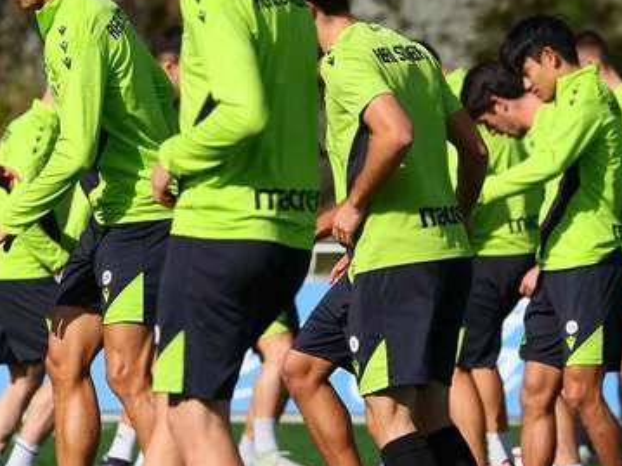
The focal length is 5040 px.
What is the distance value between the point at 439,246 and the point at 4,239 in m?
3.21

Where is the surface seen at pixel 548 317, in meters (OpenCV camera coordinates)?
(1.17, 0.42, 24.85)

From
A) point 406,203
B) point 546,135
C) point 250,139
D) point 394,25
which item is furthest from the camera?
point 394,25

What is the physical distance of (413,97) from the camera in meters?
17.5

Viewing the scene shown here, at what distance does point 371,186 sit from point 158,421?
5.68ft

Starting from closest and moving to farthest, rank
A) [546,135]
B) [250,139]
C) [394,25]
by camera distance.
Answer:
1. [250,139]
2. [546,135]
3. [394,25]

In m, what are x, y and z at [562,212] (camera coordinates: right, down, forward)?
(1.22, -0.10, 24.54)

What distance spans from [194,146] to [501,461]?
1435cm

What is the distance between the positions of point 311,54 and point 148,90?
4324 mm

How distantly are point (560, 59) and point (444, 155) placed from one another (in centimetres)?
647

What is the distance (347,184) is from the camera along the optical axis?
59.2ft

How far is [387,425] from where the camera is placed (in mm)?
17158

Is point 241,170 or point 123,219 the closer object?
point 241,170

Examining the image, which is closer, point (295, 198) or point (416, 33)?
point (295, 198)

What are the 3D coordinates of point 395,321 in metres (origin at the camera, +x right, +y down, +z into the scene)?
(0.29, 0.30, 17.13)

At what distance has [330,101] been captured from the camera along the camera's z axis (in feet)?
57.9

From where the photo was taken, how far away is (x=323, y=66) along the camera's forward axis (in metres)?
17.4

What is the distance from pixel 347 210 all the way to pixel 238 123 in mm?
2559

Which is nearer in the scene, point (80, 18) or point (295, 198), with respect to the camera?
point (295, 198)

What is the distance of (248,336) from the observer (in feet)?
47.9

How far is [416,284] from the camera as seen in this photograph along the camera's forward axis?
1715 centimetres

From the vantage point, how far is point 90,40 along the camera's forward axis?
62.0ft

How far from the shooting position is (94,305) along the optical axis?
69.5ft
